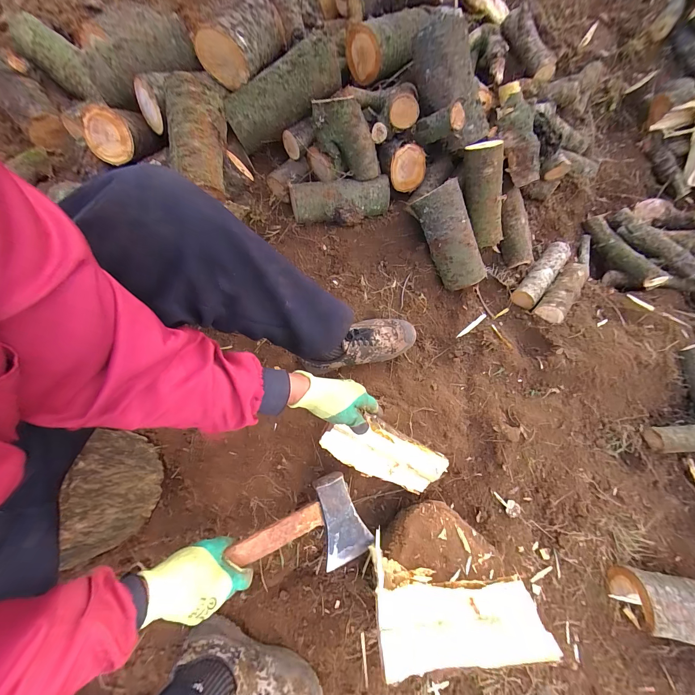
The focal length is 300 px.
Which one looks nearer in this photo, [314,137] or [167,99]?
[167,99]

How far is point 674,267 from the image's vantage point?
79.7 centimetres

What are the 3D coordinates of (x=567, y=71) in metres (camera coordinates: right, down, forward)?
(0.775, -0.970, 1.038)

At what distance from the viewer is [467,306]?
0.79 meters

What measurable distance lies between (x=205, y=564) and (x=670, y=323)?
114.4 cm

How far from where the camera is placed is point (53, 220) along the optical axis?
230 mm

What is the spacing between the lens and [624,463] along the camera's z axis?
715mm

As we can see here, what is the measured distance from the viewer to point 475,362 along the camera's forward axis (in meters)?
0.70

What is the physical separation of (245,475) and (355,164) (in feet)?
2.51

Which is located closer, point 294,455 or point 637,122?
point 294,455

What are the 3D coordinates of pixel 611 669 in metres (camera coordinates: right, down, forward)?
(0.549, 0.671, 0.614)

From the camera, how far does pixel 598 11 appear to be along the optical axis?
114.4cm

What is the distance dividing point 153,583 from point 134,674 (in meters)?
0.42

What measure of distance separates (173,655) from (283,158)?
1.22 meters

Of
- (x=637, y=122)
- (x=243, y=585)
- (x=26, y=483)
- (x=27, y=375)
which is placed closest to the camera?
(x=27, y=375)

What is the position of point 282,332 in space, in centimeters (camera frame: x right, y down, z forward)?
(-10.7, -2.5, 48.7)

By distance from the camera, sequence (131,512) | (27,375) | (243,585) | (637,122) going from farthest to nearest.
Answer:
(637,122) > (131,512) > (243,585) > (27,375)

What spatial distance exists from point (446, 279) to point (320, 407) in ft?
1.72

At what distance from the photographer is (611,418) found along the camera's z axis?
2.368 feet

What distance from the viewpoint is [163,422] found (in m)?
0.34

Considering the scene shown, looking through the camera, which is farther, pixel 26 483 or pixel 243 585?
pixel 243 585

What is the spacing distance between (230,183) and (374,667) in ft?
3.59

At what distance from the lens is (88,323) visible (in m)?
0.24
